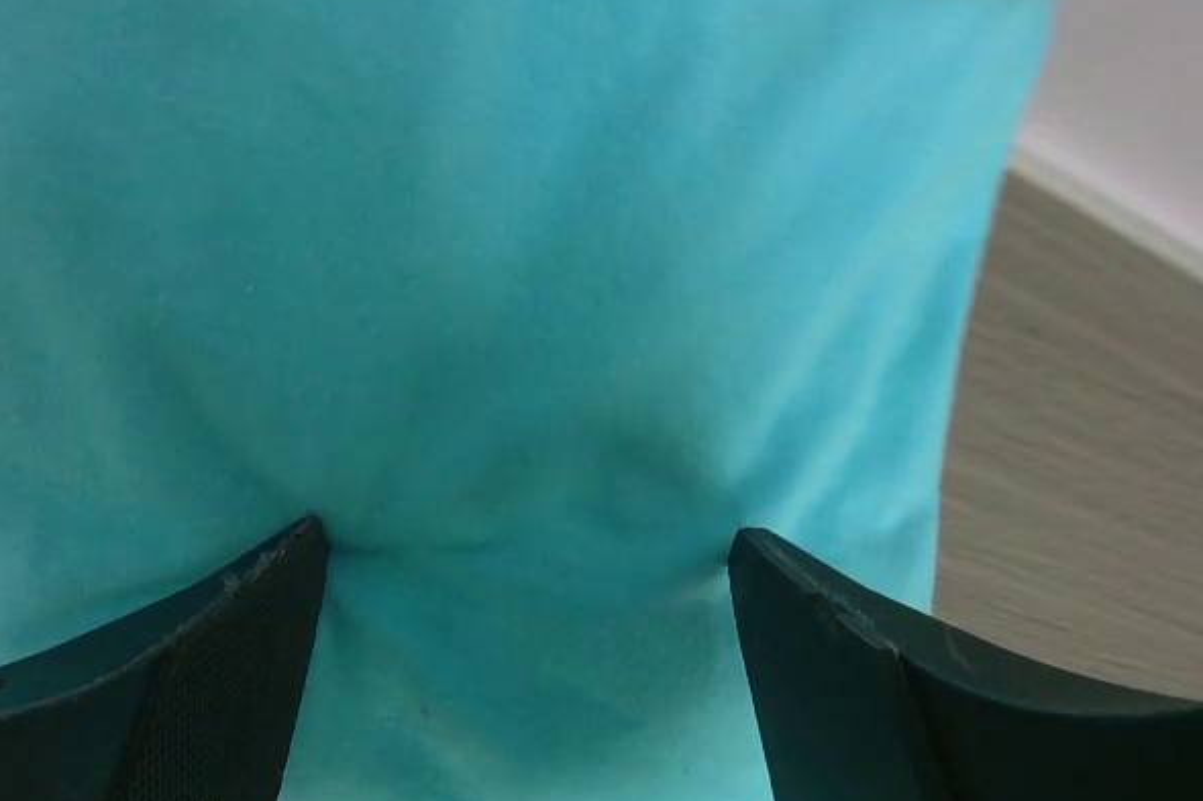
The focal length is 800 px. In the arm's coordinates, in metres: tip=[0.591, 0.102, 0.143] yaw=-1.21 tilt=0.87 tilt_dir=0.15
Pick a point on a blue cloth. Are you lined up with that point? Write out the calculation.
Blue cloth: at (547, 268)
Going straight down, the gripper lands at: (534, 538)
Offset right in the image ~ 0.002 m
Offset up in the image ~ 0.050 m
Image right, in the arm's axes = (cos(yaw), sin(yaw)) = (cos(-1.21), sin(-1.21)) = (0.353, -0.936)
Image up, in the arm's axes = (-sin(yaw), cos(yaw)) = (0.936, 0.353)
Move = offset right * image right + offset up * image up = 0.002 * (0.353, -0.936) + 0.050 * (0.936, 0.353) = (0.048, 0.016) m
New position = tip + move = (0.591, 0.102) + (0.048, 0.016) = (0.639, 0.118) m
Length of the move = sqrt(0.048**2 + 0.016**2) = 0.051 m
Lined up (within 0.02 m)? 0.051 >= 0.02, so no
